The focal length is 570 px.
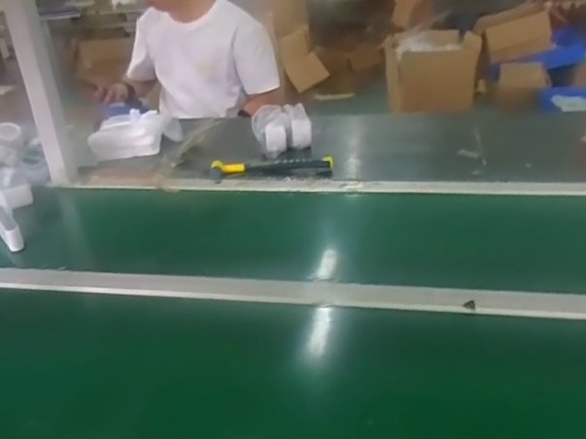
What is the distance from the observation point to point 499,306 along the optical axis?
71.9 cm

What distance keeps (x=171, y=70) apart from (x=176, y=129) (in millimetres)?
482

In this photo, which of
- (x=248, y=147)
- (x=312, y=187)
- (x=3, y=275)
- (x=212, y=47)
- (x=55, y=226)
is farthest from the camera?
(x=212, y=47)

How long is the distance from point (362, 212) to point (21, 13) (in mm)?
931

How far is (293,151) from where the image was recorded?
1249 millimetres

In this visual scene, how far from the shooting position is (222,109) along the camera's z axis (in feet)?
5.77

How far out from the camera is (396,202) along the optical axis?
144.2 cm

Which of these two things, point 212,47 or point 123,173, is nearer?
point 123,173

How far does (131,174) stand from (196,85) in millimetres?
684

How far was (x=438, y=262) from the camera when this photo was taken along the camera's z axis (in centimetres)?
142.1

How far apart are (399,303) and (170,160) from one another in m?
0.63

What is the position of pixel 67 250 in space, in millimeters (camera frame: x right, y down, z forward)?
(-485, 66, 1199)

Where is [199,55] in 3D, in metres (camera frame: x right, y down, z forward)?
(-0.282, -0.494, 1.694)

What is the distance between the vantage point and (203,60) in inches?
66.93

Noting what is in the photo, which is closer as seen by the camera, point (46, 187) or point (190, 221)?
point (46, 187)

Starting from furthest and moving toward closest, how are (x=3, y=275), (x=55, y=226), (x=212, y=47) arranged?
(x=212, y=47) > (x=55, y=226) > (x=3, y=275)

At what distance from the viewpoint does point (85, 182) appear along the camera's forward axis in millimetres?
1149

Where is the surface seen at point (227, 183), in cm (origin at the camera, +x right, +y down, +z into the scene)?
(-12.6, -7.1, 109.0)

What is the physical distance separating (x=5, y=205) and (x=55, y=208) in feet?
0.61

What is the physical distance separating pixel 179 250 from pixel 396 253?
1.911 ft

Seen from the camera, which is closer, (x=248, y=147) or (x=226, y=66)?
(x=248, y=147)

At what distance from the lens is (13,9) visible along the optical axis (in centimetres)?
96.8

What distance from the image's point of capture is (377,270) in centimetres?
153.2
